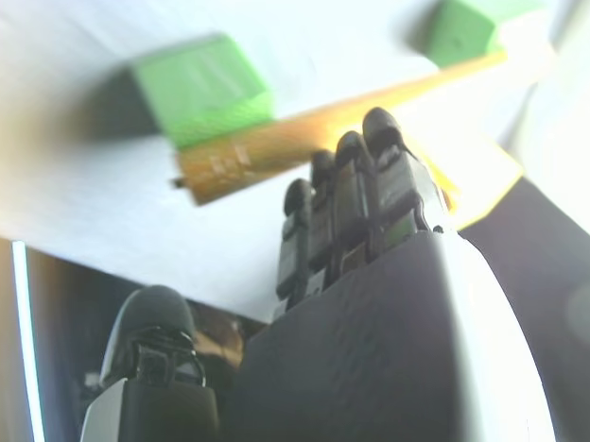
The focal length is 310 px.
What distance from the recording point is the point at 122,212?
0.889 feet

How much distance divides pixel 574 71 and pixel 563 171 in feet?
0.54

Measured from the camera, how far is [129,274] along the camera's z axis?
1.088 feet

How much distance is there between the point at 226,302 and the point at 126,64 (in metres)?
0.37

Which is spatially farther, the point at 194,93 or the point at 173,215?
the point at 173,215

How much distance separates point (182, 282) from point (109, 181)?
179 millimetres

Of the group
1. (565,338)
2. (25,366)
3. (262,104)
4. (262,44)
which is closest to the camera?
(262,104)

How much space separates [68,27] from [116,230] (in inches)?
6.34

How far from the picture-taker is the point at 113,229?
28.0cm

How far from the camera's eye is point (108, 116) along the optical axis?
212mm

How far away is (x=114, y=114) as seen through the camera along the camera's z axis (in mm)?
213

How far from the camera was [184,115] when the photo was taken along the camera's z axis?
15.7 cm

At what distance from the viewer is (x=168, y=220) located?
0.30 meters

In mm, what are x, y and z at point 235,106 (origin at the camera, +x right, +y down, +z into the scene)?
(-29, -57, 160)

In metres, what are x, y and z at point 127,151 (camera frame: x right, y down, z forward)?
(-0.120, -0.050, 0.236)

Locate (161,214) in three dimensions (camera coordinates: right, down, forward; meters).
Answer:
(-0.121, -0.005, 0.294)

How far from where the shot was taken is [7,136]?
192mm

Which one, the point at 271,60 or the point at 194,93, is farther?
the point at 271,60

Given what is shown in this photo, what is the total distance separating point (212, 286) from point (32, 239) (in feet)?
0.72

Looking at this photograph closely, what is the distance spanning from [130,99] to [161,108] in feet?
0.22

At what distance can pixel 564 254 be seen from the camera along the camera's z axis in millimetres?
572

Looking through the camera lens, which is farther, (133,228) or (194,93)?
(133,228)

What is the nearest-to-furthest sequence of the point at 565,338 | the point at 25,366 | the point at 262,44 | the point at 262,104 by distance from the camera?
the point at 262,104, the point at 262,44, the point at 25,366, the point at 565,338
